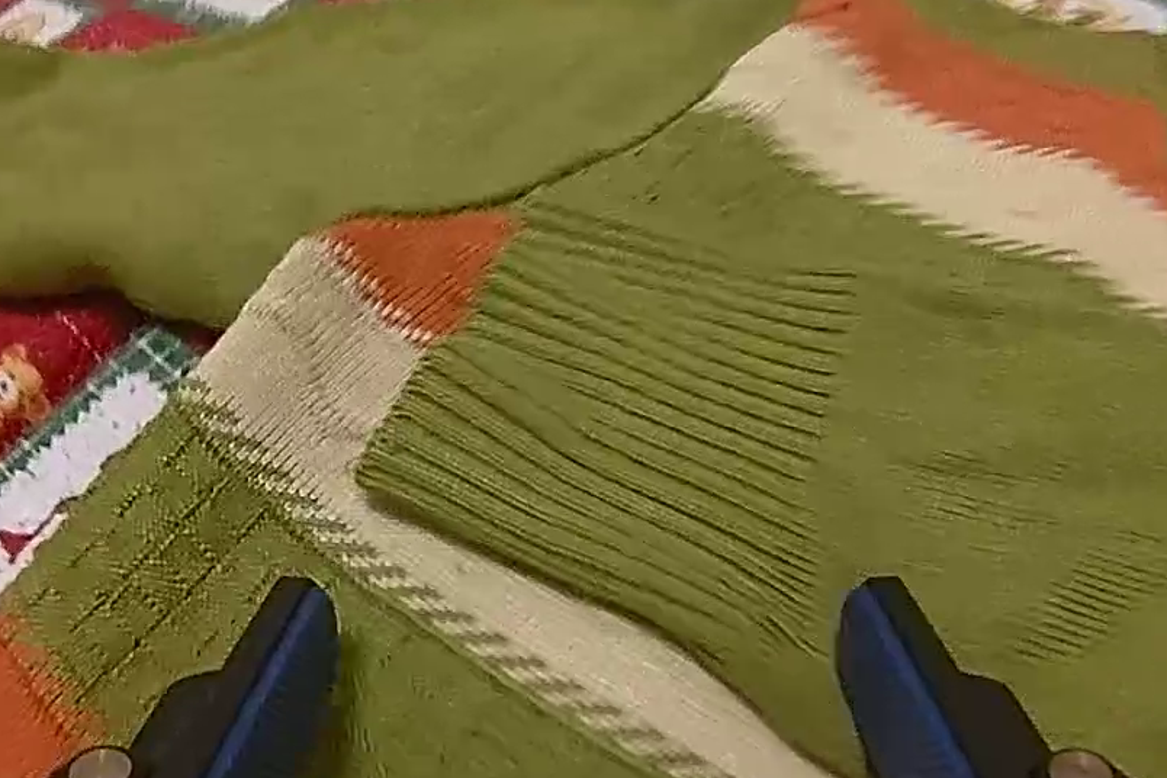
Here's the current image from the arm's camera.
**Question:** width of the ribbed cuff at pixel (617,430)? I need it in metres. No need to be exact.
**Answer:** 0.07

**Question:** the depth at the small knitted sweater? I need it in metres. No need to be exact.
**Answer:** 0.16

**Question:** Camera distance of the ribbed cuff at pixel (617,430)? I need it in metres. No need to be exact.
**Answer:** 0.14

